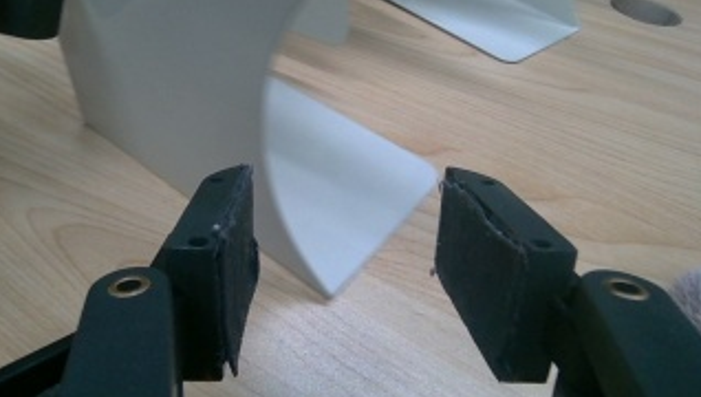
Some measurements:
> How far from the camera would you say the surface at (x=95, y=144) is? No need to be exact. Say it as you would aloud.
nineteen centimetres
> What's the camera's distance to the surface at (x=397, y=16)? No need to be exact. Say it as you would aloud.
thirty-one centimetres
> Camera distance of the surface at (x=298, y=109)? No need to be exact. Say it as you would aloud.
twenty-three centimetres
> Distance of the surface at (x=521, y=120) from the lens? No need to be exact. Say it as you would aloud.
twenty-five centimetres
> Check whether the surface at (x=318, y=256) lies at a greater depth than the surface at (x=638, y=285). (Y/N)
Y
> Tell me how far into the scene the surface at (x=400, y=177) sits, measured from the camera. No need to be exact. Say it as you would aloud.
twenty-one centimetres
